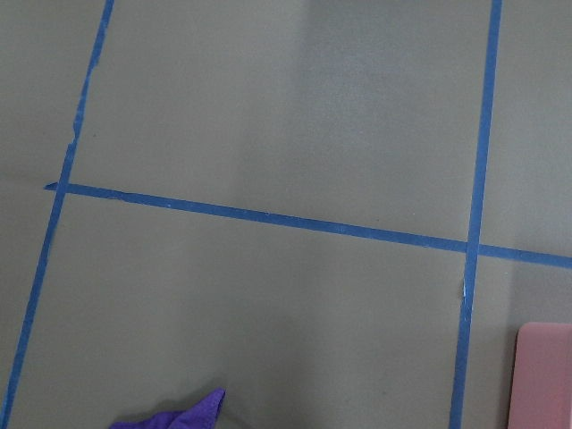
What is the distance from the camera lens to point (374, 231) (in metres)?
0.383

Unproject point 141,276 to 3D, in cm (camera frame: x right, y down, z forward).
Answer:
(-13.8, 6.0, 39.2)

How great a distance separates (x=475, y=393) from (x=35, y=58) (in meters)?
0.541

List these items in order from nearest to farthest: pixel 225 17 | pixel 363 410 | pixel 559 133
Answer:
pixel 363 410, pixel 559 133, pixel 225 17

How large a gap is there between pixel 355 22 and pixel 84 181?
315mm

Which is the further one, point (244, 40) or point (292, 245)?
point (244, 40)

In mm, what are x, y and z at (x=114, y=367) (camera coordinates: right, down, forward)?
(-159, 142, 380)

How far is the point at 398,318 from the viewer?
14.56 inches

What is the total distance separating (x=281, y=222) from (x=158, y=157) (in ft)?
0.456

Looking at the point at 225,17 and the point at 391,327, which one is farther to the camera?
the point at 225,17

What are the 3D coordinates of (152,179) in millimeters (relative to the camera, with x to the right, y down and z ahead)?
(-132, -33, 406)

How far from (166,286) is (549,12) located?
45.8 centimetres

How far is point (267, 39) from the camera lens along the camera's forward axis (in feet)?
1.381

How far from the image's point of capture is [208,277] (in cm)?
38.8

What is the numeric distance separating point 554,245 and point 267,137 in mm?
281

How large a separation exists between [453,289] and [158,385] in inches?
11.04

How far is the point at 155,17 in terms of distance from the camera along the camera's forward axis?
434 mm

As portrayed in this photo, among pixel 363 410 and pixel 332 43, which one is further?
pixel 332 43

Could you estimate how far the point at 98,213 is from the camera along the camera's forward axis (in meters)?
0.405

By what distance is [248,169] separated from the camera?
0.401 meters

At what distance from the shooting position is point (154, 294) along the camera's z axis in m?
0.389

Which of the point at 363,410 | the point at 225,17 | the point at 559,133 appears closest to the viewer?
the point at 363,410

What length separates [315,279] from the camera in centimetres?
38.0
